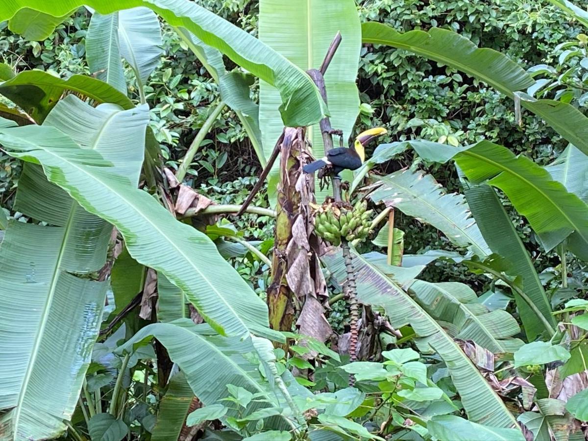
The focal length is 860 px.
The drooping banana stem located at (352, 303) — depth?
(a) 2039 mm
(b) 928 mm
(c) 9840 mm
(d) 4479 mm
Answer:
(d) 4479 mm
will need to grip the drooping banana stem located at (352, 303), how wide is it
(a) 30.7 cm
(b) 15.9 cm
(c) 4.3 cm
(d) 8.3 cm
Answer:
(c) 4.3 cm
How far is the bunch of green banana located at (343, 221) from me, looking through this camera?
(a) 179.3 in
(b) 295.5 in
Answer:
(a) 179.3 in
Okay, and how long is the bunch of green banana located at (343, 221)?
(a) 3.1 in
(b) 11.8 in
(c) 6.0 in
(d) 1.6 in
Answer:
(b) 11.8 in
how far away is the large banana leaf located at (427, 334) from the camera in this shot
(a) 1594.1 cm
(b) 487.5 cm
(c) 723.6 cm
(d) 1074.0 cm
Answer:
(b) 487.5 cm
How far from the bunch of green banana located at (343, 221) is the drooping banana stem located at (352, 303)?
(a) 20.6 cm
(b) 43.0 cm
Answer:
(b) 43.0 cm
